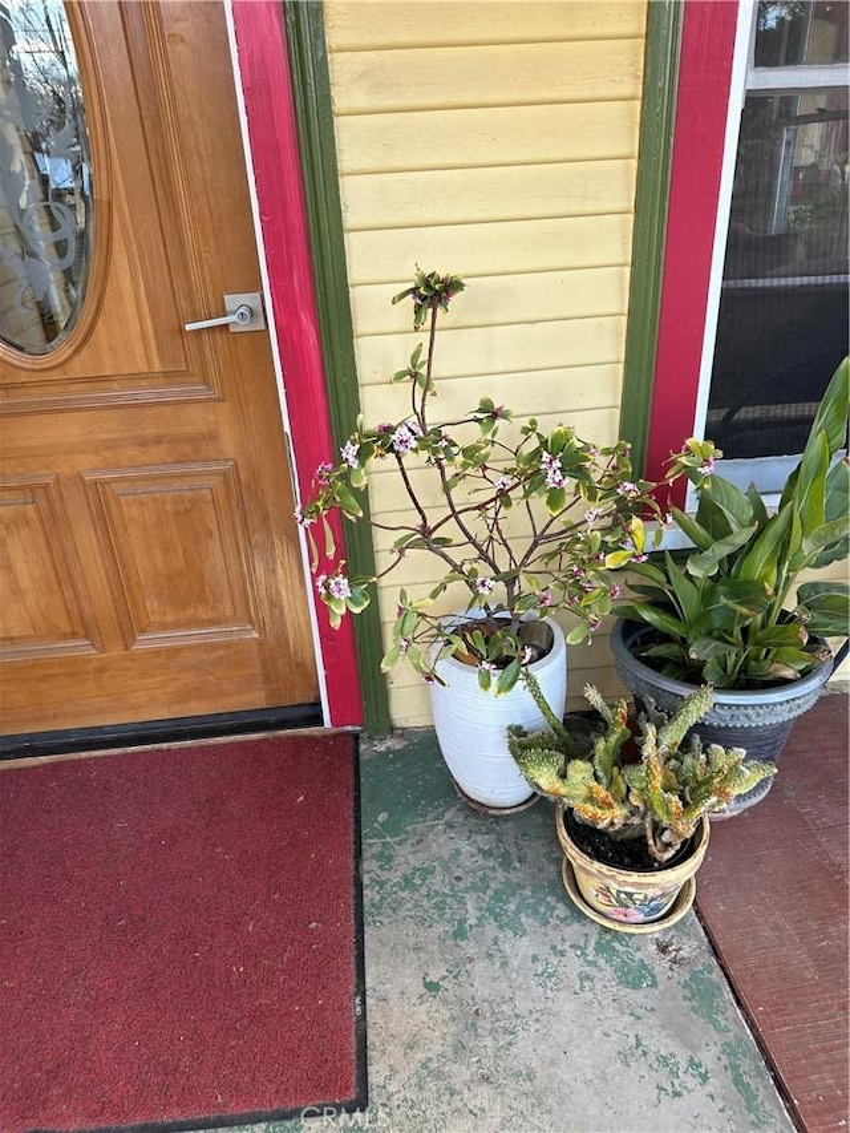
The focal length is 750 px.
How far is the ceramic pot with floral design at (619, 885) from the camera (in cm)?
152.1
